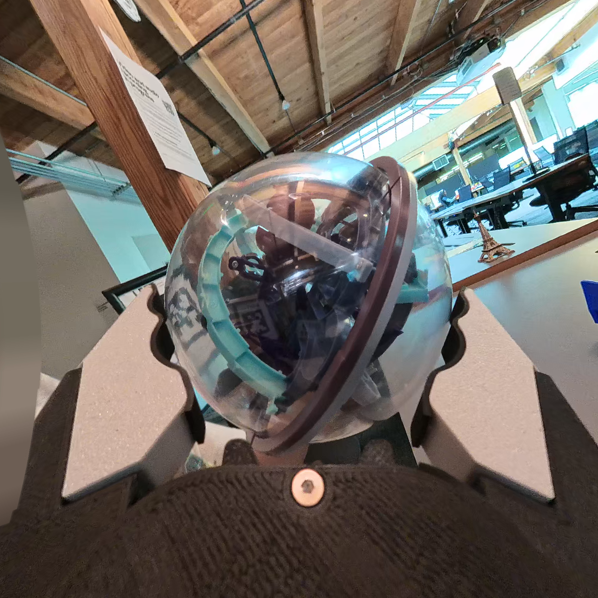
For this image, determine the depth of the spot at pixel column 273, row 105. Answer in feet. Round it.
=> 14 feet
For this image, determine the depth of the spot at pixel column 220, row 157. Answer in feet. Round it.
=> 16 feet
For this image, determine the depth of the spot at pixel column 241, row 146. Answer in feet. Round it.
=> 16 feet
